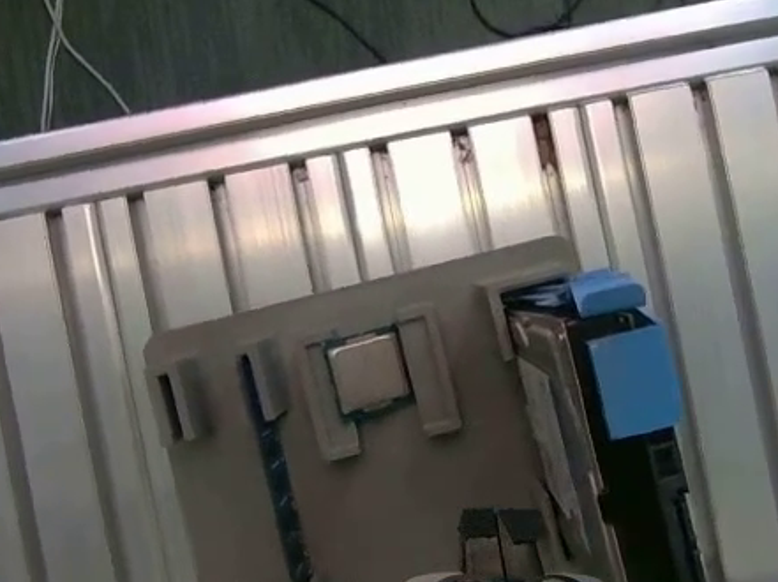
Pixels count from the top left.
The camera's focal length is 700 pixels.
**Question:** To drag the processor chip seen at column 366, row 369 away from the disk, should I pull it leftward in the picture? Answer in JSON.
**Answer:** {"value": "yes"}

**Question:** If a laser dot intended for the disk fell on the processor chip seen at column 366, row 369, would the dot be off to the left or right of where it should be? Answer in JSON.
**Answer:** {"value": "left"}

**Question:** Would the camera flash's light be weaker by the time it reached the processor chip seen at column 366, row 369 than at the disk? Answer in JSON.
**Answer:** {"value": "yes"}

